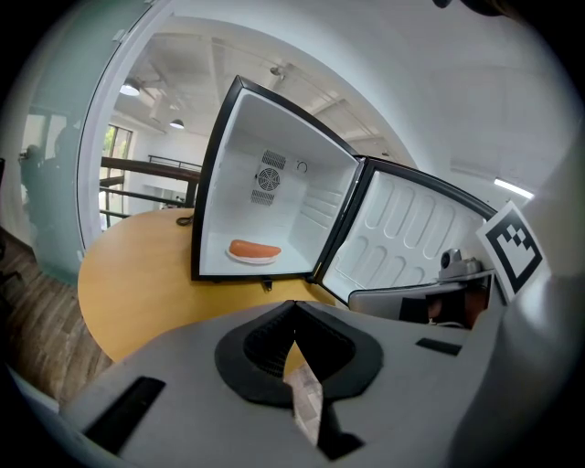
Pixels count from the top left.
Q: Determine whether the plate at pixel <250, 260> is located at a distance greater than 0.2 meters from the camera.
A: Yes.
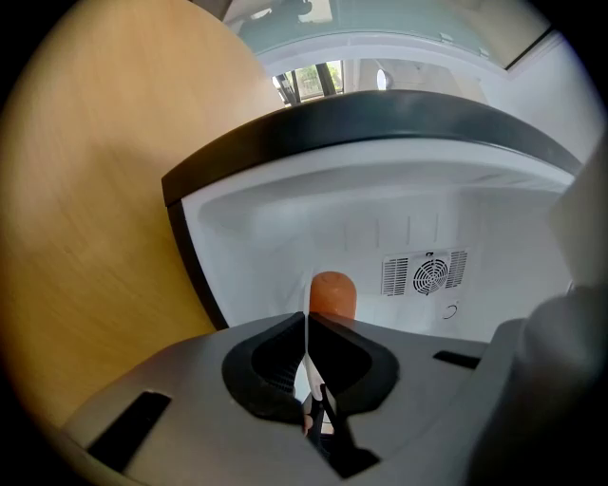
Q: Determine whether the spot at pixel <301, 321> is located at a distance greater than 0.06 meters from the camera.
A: Yes.
